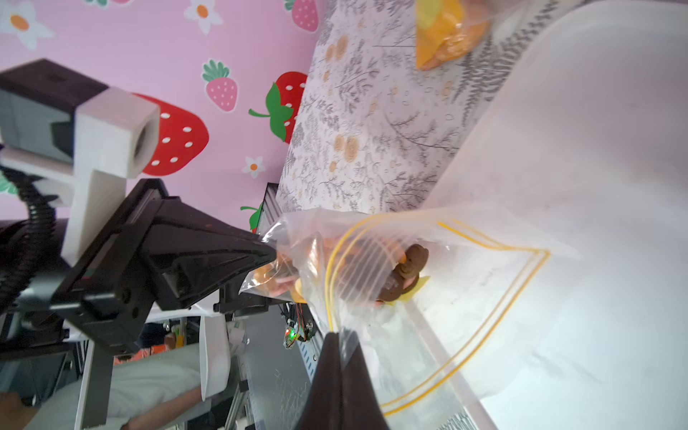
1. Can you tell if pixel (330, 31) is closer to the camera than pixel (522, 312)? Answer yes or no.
No.
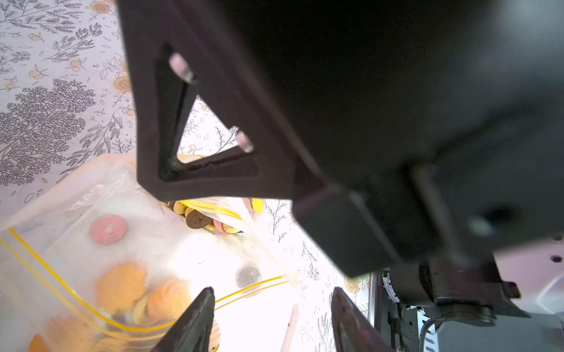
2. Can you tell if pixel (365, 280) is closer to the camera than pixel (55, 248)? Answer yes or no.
No.
